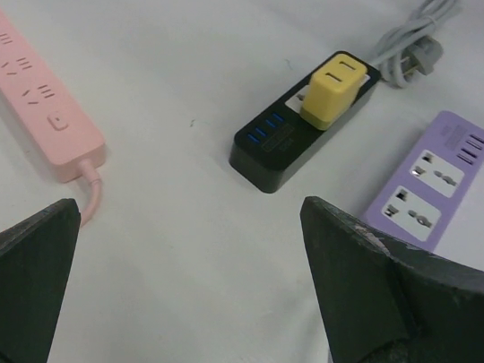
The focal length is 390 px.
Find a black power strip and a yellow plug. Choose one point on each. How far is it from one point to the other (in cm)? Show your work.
Black power strip: pixel (277, 142), depth: about 29.9 cm
Yellow plug: pixel (338, 77), depth: about 27.8 cm
Gap across the image: about 6.0 cm
Depth gap = 29.9 - 27.8 = 2.1 cm
Straight-line distance = sqrt(gap across the image^2 + depth gap^2) = sqrt(6.0^2 + 2.1^2) = 6.4 cm
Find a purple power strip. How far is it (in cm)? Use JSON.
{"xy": [414, 205], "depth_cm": 27.6}
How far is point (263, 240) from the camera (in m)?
0.283
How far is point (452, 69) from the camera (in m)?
0.427
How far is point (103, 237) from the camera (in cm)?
27.4
